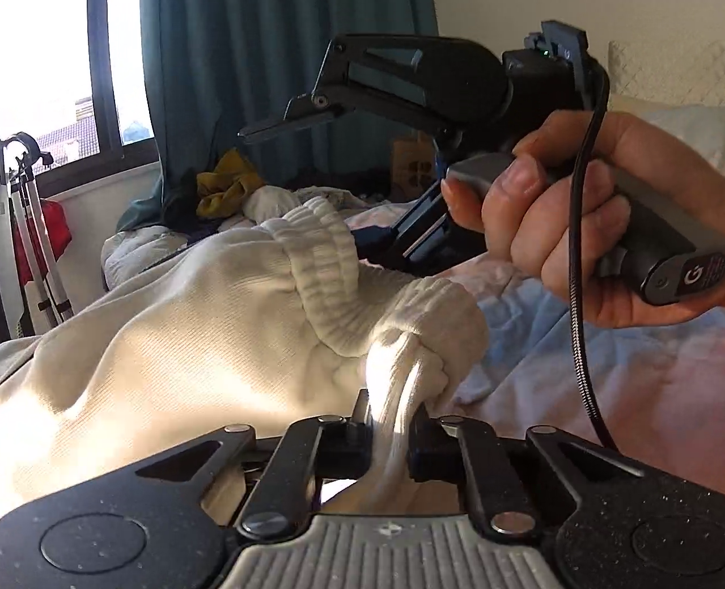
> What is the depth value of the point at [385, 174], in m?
~1.751 metres
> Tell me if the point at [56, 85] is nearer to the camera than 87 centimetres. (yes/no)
no
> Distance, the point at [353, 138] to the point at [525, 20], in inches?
~35.2 inches
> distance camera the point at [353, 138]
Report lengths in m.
~1.725 metres
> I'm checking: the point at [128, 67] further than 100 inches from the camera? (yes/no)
no
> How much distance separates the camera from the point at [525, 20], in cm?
~134.4 centimetres
